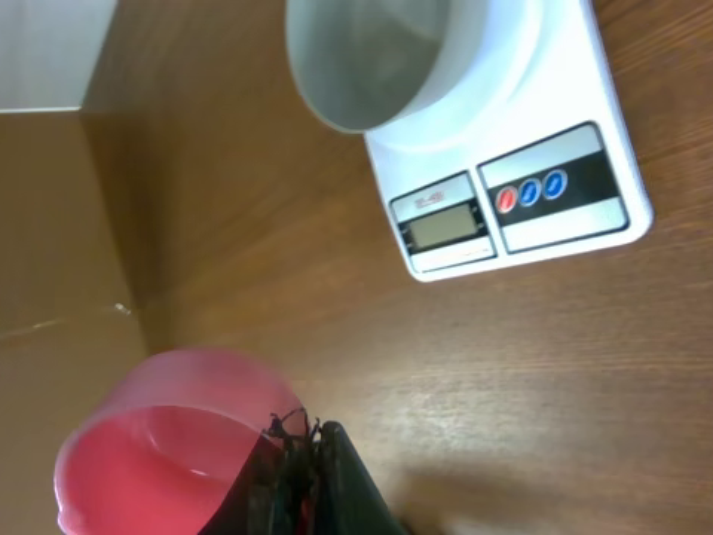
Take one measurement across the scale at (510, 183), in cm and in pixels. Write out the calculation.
Actual size ≈ 15.3 cm
Opposite edges: (375, 169), (617, 100)
Size in the image = √((617 − 375)² + (169 − 100)²) = 252 px
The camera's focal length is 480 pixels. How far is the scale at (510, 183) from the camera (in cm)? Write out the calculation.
Depth = focal length × actual size ÷ size in the image = 480 × 15.3 ÷ 252 = 29.1 cm
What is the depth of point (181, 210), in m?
0.684
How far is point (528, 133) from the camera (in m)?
0.253
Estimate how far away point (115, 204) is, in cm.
92.7
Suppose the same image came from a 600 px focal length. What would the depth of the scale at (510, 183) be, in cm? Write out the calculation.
Depth = focal length × actual size ÷ size in the image = 600 × 15.3 ÷ 252 = 36.4 cm
